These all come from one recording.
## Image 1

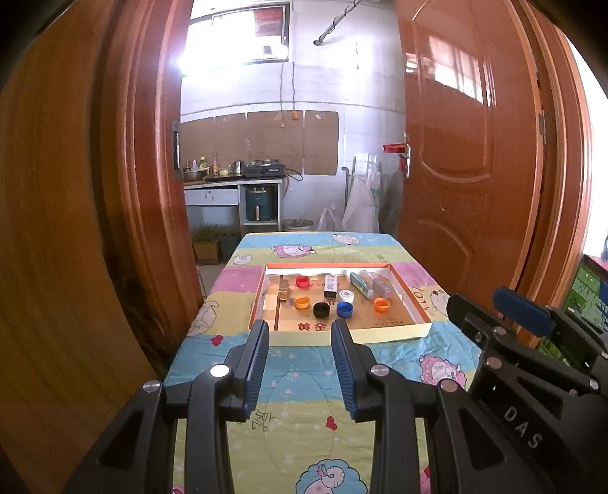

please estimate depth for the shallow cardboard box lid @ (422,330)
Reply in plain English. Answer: 0.343 meters or so.
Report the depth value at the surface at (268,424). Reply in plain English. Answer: Depth: 0.228 meters.
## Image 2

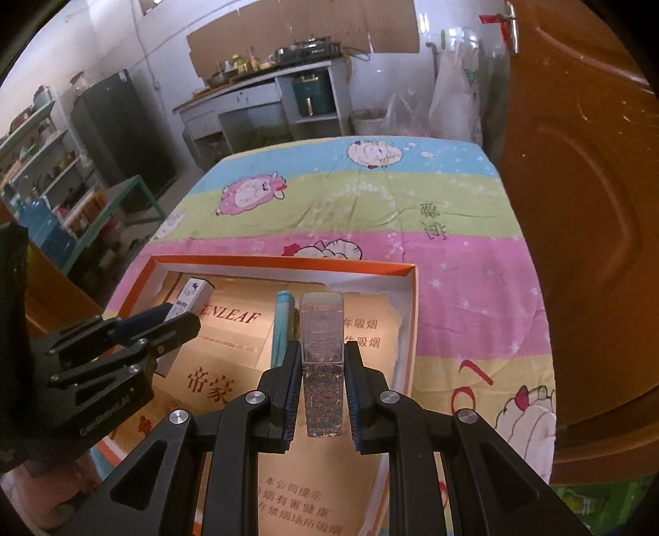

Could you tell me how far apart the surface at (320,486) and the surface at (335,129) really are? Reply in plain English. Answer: Roughly 1.683 meters.
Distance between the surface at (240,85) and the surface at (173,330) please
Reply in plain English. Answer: Roughly 1.626 meters in a straight line.
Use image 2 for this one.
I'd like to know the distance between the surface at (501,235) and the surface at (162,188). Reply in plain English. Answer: Just about 2.870 meters.
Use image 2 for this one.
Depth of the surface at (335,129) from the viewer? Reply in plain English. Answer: 1.399 meters, roughly.
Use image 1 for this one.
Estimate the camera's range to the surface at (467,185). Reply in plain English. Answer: Close to 0.644 meters.
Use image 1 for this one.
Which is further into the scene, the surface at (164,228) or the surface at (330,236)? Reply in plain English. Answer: The surface at (330,236) lies farther out.
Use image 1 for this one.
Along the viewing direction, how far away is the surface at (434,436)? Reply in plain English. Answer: 0.053 meters or so.
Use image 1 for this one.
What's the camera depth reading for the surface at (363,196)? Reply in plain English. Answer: 1.571 meters or so.
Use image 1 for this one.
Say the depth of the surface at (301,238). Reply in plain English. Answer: 0.786 meters from the camera.
